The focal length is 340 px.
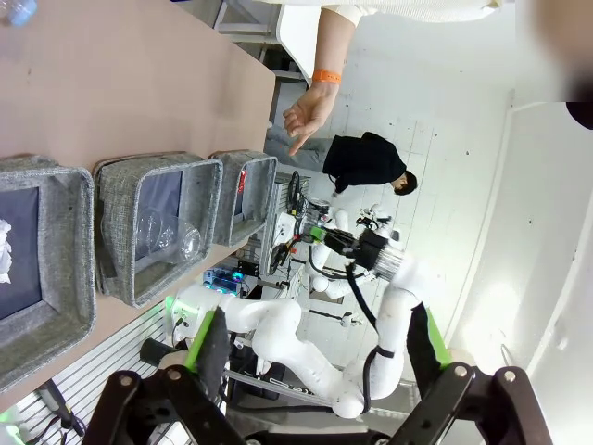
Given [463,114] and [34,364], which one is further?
[463,114]

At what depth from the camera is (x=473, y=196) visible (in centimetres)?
324.4

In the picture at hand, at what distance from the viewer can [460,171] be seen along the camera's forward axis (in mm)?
3224

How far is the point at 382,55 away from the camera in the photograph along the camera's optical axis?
10.203 feet

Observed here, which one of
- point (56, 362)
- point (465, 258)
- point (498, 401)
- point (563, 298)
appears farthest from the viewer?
point (465, 258)

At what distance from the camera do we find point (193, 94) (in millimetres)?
626

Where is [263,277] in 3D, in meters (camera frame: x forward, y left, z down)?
(2.220, 0.233, 0.336)

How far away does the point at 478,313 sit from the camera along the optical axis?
303.8 centimetres

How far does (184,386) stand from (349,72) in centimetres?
361.2

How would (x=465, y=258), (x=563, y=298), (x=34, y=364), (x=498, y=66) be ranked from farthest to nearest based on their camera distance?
(x=465, y=258), (x=498, y=66), (x=563, y=298), (x=34, y=364)

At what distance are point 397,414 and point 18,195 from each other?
14.264 feet

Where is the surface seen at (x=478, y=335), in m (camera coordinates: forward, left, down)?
(2.915, -1.794, 1.076)

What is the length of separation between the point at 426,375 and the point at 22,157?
43.4 cm

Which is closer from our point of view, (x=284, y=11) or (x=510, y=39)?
(x=284, y=11)

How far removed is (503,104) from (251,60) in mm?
3196

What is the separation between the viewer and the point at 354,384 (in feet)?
3.171

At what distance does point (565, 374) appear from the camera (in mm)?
1473

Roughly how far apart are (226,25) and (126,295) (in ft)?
7.207

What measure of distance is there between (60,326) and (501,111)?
381.0 cm

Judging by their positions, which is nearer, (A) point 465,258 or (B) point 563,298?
(B) point 563,298

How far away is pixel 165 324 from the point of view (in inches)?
38.91

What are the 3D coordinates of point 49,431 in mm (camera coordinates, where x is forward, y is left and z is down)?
(482, 541, 444)

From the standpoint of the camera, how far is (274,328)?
3.036 ft
